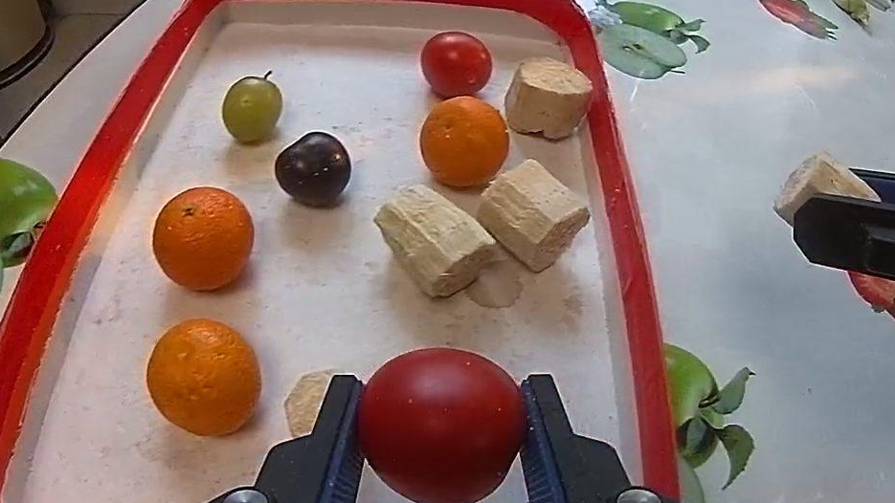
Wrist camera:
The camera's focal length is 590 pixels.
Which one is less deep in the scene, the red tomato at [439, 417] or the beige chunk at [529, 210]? The red tomato
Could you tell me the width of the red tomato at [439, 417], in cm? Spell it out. Three centimetres
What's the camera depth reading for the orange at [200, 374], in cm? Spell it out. Fifteen centimetres
